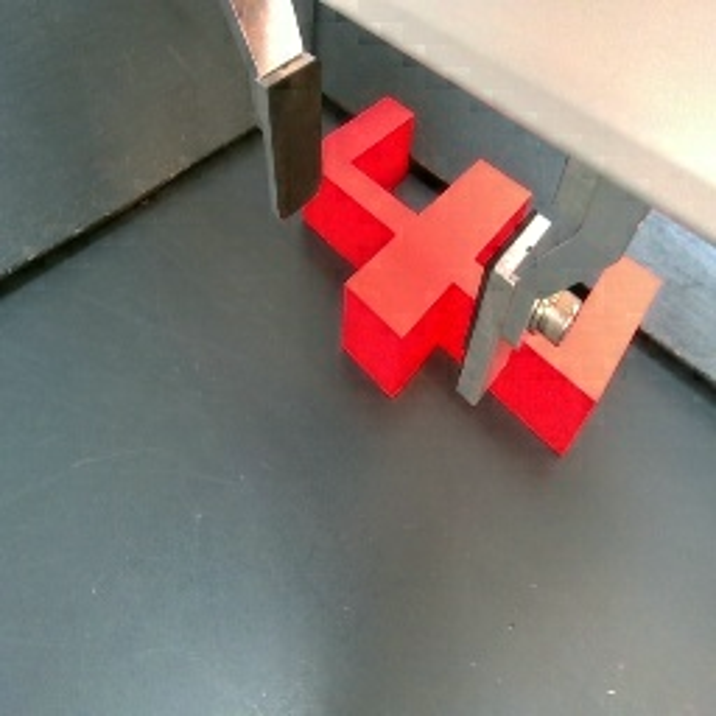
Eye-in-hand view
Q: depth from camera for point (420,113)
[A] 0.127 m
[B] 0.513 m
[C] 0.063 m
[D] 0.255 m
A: [D] 0.255 m
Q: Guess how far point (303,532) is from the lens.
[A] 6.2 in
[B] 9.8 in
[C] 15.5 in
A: [A] 6.2 in
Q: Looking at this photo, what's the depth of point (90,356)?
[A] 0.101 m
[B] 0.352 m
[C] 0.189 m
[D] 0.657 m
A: [C] 0.189 m
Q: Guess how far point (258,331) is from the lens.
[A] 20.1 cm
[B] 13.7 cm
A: [A] 20.1 cm
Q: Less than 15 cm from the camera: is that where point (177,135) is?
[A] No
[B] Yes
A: [A] No
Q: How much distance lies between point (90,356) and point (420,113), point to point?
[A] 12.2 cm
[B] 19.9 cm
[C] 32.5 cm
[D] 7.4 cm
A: [B] 19.9 cm
